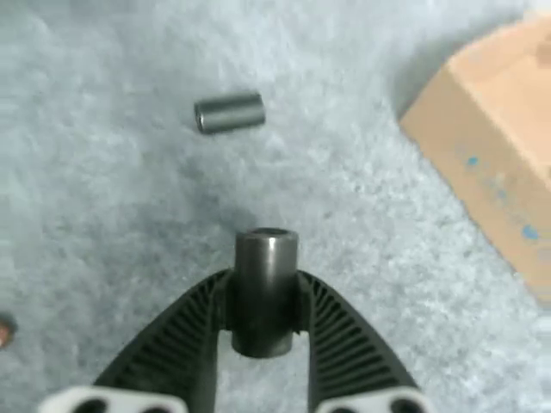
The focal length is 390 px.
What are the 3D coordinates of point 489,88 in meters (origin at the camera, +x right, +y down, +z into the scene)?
(0.136, -0.079, 0.261)

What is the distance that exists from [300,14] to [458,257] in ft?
0.579

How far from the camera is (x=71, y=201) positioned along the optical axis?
0.567 feet

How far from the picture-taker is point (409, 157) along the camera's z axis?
0.226 m

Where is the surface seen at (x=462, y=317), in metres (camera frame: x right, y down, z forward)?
(0.087, 0.055, 0.194)

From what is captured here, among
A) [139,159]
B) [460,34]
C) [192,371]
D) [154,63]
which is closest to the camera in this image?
[192,371]

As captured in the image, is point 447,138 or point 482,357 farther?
point 447,138

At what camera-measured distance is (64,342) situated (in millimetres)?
152

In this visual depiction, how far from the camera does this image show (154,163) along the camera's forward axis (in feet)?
0.618

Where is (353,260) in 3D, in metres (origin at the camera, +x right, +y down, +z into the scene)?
(0.033, 0.027, 0.192)

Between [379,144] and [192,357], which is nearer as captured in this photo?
[192,357]

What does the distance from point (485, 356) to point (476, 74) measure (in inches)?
6.50

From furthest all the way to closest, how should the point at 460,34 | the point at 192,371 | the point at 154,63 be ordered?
the point at 460,34 → the point at 154,63 → the point at 192,371

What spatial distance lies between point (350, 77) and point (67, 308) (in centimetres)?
19.4

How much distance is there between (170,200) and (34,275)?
62 millimetres

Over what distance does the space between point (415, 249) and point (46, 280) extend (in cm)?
17.1

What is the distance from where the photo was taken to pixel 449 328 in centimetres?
19.0

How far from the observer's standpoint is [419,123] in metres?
0.224

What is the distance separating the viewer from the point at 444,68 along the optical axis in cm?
19.5

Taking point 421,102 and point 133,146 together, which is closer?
point 133,146

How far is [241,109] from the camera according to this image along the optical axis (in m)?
0.196

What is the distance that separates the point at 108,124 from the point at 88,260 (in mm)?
68

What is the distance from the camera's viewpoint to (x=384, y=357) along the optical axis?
86 millimetres
